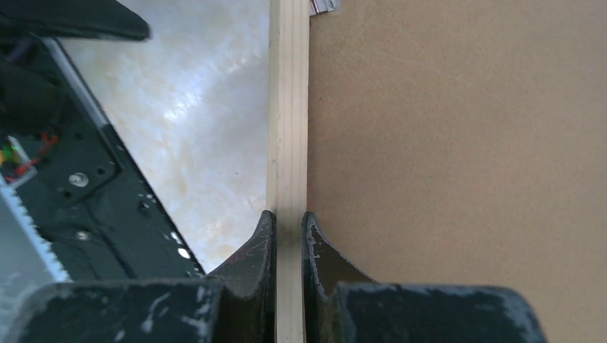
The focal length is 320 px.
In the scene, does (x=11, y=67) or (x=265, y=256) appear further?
(x=11, y=67)

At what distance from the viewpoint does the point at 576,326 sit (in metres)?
0.217

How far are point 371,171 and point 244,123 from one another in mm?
156

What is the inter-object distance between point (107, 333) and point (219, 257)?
0.945ft

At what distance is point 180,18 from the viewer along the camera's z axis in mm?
303

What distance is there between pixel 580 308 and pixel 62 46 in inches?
19.26

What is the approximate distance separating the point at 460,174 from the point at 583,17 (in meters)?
0.135

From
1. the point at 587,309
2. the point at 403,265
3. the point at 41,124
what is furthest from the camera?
the point at 41,124

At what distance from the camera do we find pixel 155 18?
30.5cm

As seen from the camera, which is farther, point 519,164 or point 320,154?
point 519,164

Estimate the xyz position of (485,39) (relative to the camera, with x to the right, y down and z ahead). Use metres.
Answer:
(0.112, -0.081, 0.195)

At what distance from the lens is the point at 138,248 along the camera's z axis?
306 millimetres

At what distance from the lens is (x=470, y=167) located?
0.198 m

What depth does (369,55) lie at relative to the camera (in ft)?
0.587

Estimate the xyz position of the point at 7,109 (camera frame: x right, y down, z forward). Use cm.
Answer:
(-23.3, -4.9, 24.8)

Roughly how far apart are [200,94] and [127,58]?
0.268 feet

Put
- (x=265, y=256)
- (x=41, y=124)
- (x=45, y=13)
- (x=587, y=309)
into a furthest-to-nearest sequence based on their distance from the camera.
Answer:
(x=41, y=124), (x=587, y=309), (x=45, y=13), (x=265, y=256)

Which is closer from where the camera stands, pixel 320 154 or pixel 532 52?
pixel 320 154

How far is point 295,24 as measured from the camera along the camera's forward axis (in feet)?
0.454

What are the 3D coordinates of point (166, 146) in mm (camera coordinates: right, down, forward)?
(-132, -24, 305)

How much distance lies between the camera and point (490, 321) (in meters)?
0.031

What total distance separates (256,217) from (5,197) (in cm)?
25.3

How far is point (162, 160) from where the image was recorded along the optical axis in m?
0.306
